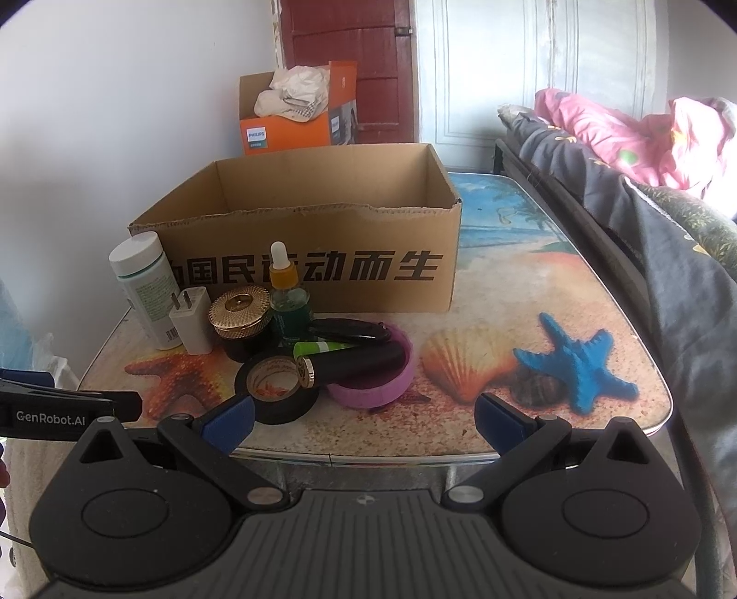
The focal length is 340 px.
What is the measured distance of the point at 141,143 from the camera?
0.816 meters

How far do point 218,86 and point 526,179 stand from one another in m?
1.272

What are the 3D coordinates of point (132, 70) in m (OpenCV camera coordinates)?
(-0.718, -0.752, 0.667)

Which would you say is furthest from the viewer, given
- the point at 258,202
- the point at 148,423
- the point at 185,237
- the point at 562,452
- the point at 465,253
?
the point at 258,202

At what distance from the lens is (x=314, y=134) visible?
3.994 feet

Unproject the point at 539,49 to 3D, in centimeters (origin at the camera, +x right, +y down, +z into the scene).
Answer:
(99.4, -151.5, 134.2)

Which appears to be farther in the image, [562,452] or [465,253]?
[465,253]

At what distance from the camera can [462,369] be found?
0.258 metres

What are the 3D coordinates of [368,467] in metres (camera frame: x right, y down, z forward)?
(0.001, 0.096, 0.202)

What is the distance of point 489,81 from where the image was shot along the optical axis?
1555mm

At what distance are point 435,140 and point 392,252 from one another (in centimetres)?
193.0

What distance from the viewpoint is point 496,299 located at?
32.0cm

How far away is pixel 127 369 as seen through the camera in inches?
10.70

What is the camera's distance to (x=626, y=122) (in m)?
0.634

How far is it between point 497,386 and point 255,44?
195.5cm

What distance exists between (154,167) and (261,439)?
1.089 metres

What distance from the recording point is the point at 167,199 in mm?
318

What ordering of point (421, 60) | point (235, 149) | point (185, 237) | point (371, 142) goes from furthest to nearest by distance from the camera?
point (371, 142) → point (421, 60) → point (235, 149) → point (185, 237)

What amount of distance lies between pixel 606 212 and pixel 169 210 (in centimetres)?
59.5

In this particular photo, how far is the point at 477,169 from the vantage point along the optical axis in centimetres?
193.6

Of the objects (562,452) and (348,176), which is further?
(348,176)

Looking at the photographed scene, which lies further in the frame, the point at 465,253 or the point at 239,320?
the point at 465,253

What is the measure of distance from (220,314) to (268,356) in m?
0.051
